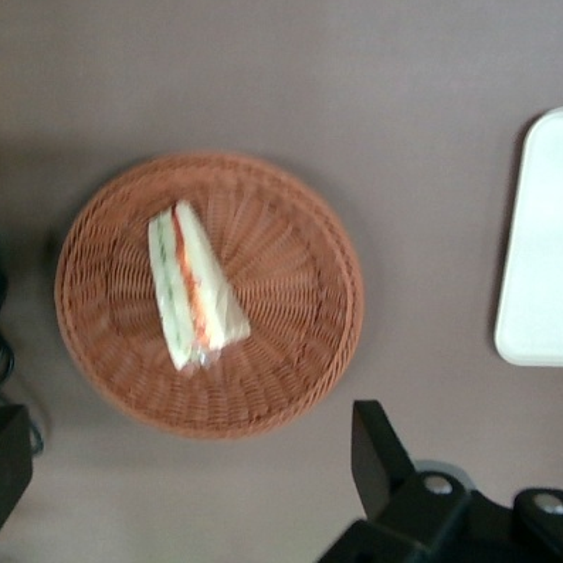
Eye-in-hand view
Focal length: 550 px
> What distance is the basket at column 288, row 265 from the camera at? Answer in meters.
~0.552 m
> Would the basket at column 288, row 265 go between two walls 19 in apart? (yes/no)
yes
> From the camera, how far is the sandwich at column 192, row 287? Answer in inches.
~18.7 in
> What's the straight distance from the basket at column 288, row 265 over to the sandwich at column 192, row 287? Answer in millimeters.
~116 mm
